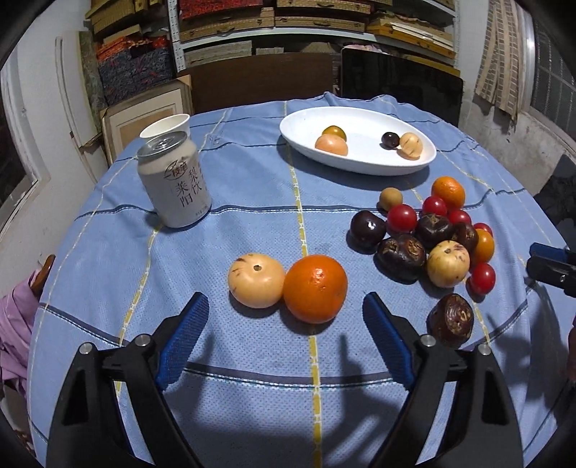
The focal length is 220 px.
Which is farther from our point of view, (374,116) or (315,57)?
(315,57)

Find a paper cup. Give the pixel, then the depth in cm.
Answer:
(165, 126), 24.4 cm

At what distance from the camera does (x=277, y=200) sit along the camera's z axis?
24.2cm

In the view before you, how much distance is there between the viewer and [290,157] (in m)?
0.31

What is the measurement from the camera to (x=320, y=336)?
0.14m

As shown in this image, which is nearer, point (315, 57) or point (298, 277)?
point (298, 277)

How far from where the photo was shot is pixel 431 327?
5.39 inches

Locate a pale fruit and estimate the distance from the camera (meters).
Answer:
[256,279], 0.143 meters

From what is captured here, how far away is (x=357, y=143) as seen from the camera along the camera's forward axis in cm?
33.1

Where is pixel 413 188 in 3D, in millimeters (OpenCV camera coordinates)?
(171, -65, 254)

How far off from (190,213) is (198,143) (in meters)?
0.23

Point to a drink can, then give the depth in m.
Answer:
(175,182), 0.181 m

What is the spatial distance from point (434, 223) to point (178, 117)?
0.34 m

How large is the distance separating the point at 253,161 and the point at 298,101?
35.7 centimetres

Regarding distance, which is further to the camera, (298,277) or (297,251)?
(297,251)

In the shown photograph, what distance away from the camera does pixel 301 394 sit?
116 millimetres

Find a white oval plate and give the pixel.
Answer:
(362, 162)

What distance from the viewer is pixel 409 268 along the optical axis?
0.16 metres

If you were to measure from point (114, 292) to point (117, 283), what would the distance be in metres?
0.01

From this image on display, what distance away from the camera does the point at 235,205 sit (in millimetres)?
240

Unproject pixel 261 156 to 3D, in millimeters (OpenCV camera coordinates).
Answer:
(-34, -121, 315)
